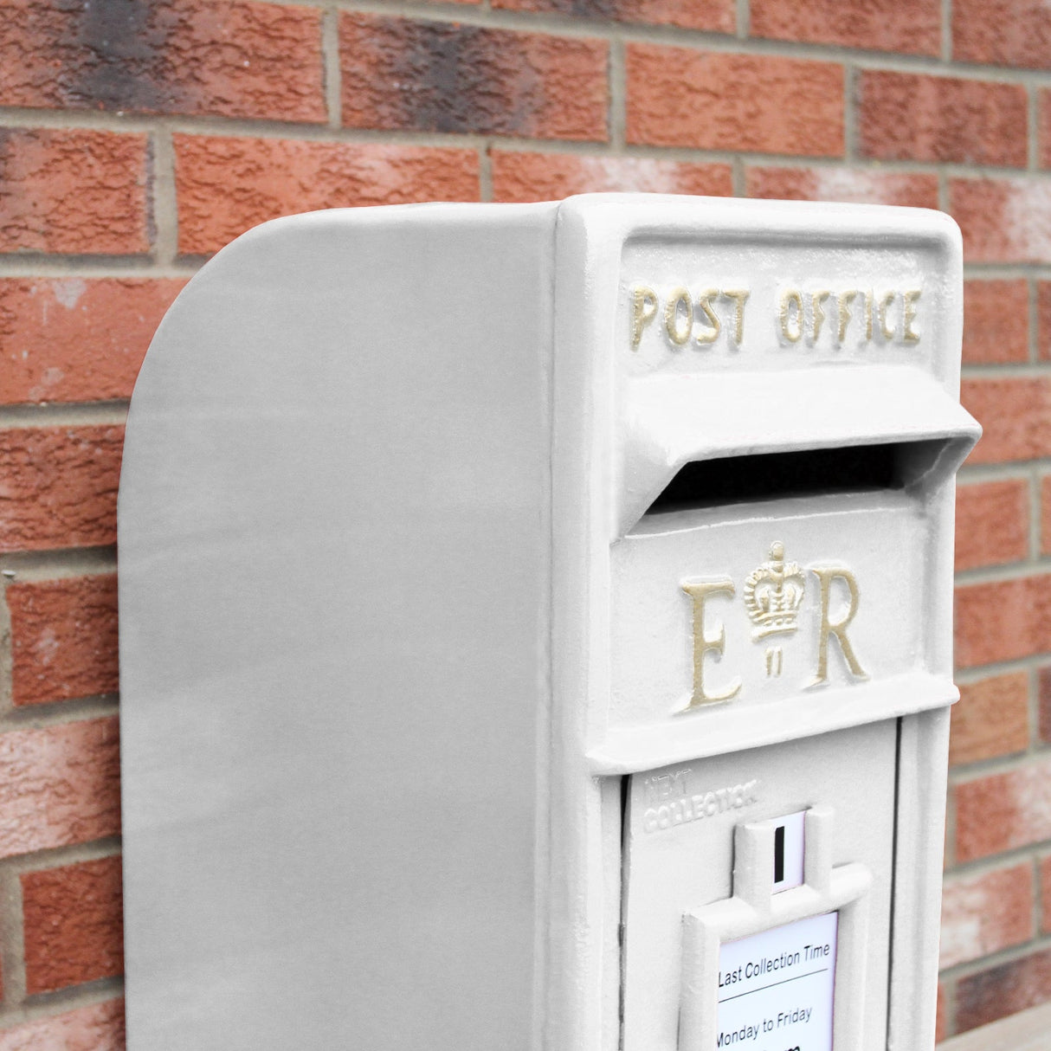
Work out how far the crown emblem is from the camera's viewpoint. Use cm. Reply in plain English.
Relative to the camera, the crown emblem sits at a depth of 97.6 cm.
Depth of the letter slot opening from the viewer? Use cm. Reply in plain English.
The distance between the lens and the letter slot opening is 107.7 cm.
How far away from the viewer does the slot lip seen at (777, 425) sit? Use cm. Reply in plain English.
The slot lip seen at (777, 425) lies at roughly 94.9 cm from the camera.
